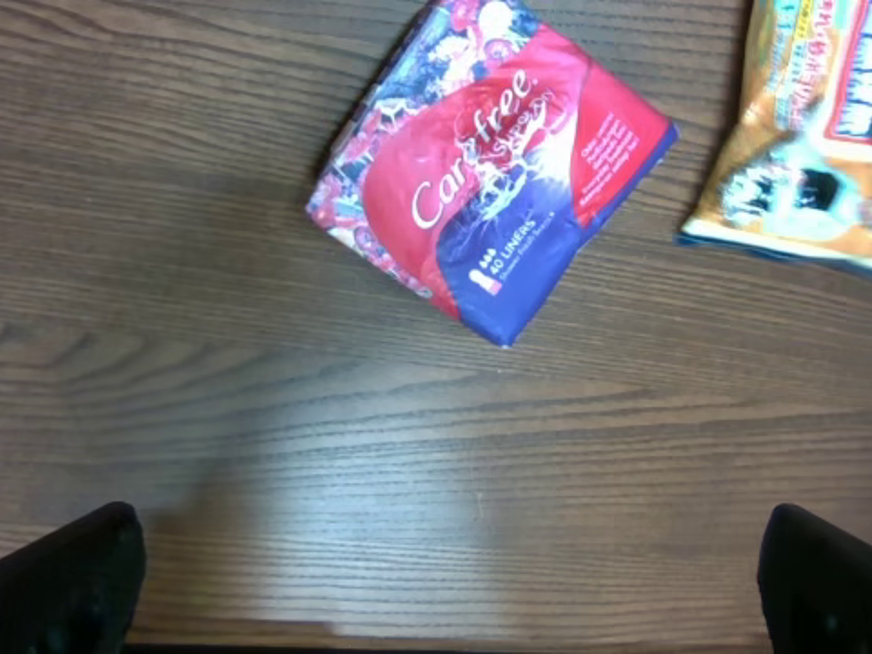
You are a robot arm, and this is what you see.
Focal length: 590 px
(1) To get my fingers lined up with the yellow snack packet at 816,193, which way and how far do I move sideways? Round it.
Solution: right: 20 cm
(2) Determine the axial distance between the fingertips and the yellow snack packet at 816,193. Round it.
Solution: 24 cm
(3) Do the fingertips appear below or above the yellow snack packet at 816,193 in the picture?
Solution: below
